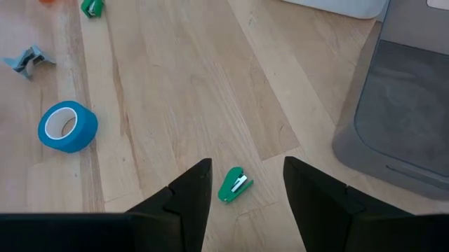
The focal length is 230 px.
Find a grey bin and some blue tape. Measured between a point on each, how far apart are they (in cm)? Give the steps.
Grey bin: pixel (390, 143), depth ~ 24.6 cm
Blue tape: pixel (71, 143), depth ~ 27.0 cm
Difference in the image plane ~ 36.5 cm
Depth difference = 27.0 - 24.6 = 2.4 cm
Distance = sqrt(difference in the image plane**2 + depth difference**2) = sqrt(36.5**2 + 2.4**2) = 36.6 cm
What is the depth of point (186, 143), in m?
0.276
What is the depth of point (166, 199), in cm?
6.5
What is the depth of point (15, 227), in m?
0.035
